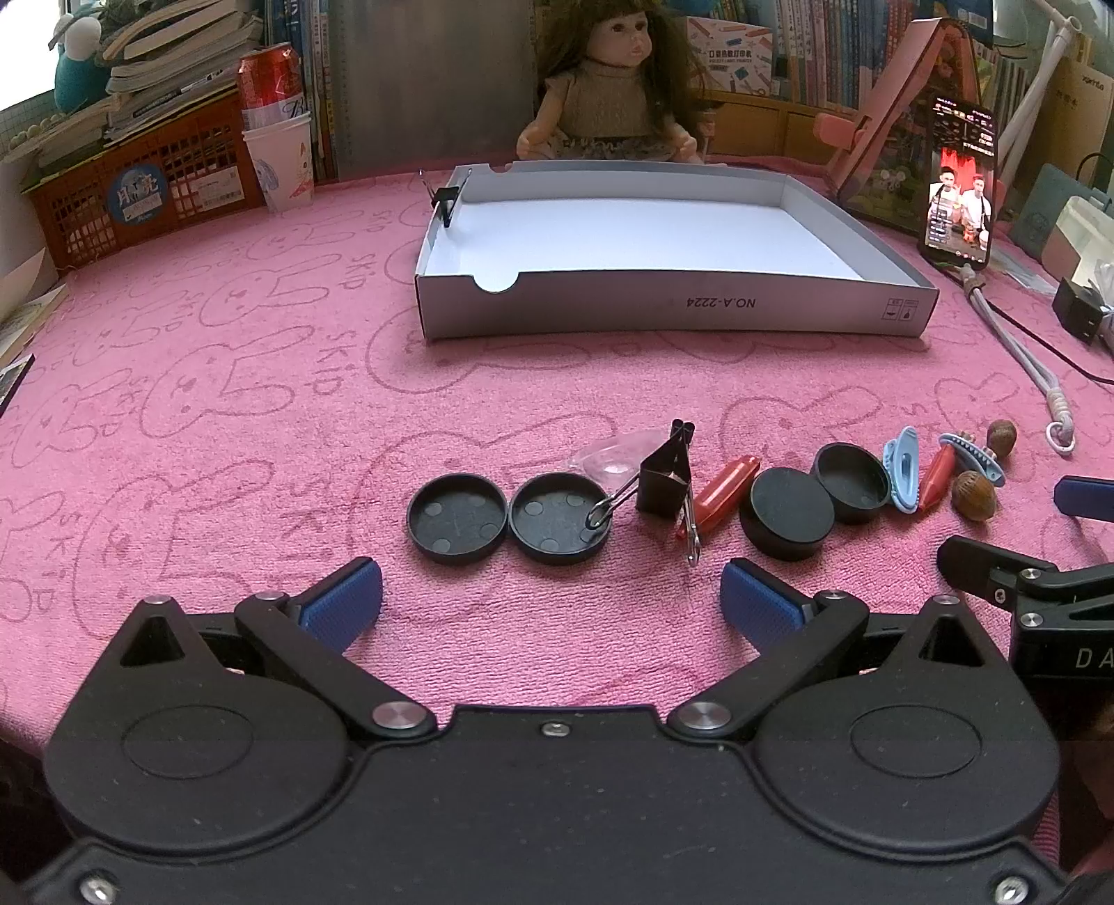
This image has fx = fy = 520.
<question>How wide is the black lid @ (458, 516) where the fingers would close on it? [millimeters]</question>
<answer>The black lid @ (458, 516): about 34 mm.</answer>
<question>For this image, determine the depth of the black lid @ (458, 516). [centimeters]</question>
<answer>Depth: 17.2 cm.</answer>
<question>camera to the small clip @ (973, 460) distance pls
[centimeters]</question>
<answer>It's roughly 17.6 cm from the lens.</answer>
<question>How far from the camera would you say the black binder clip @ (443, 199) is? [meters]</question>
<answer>It's roughly 0.319 m from the lens.</answer>
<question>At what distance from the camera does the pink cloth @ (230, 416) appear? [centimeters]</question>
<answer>I'd say 21.6 cm.</answer>
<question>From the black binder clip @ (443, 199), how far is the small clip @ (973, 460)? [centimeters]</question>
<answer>It comes to 34.4 cm.</answer>
